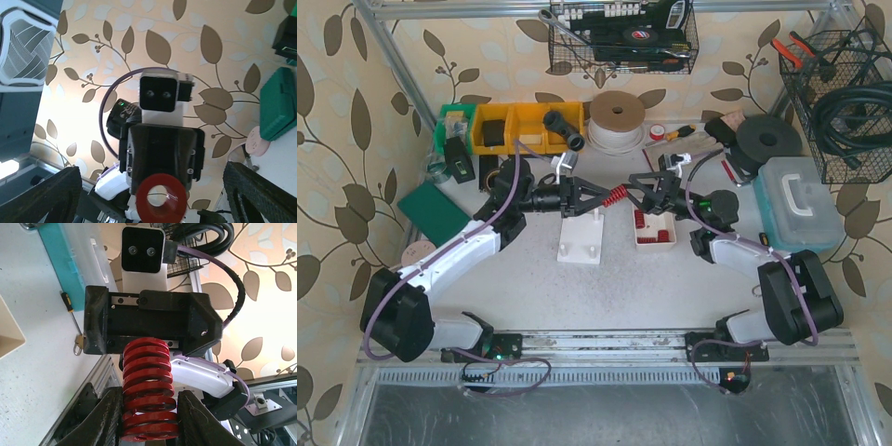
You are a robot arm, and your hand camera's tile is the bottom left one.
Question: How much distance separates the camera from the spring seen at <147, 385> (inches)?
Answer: roughly 3.6in

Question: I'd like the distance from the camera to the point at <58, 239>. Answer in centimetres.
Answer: roughly 49.2cm

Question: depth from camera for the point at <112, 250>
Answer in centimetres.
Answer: roughly 62.6cm

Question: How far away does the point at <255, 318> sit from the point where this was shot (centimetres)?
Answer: roughly 66.7cm

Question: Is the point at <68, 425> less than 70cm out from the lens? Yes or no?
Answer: yes

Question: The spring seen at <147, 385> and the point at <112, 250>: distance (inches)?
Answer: roughly 25.2in

